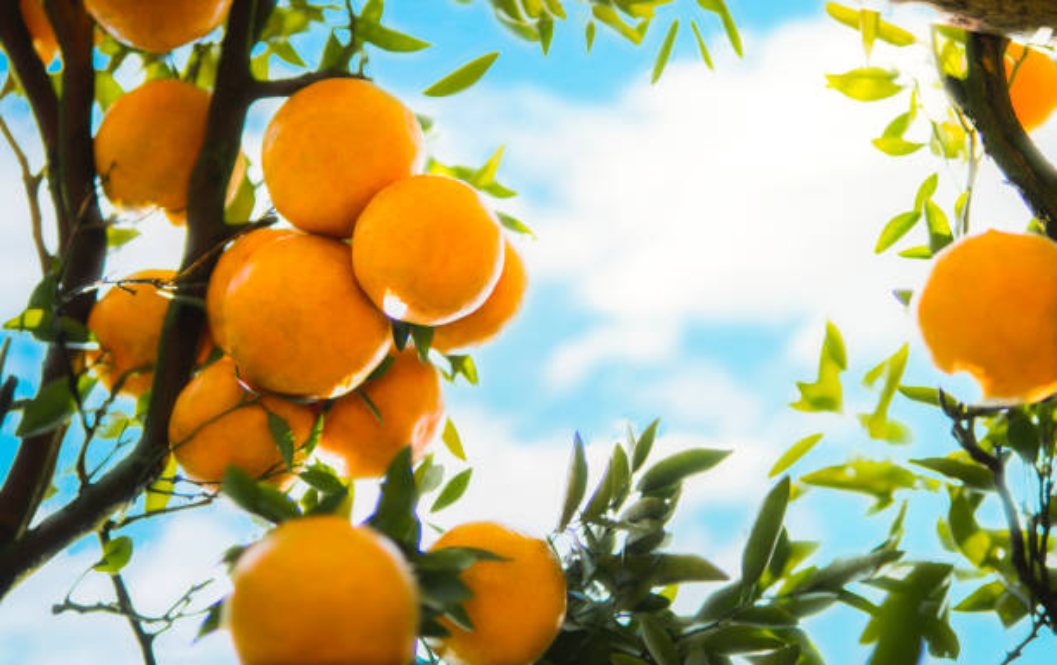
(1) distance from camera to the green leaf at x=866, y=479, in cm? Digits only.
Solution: 66.9
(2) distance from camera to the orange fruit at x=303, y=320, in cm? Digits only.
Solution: 59.0
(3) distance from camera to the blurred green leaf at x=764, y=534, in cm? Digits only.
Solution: 60.5
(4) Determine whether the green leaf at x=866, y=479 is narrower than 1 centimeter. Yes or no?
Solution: No.
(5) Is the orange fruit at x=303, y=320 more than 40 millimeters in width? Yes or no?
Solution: Yes.
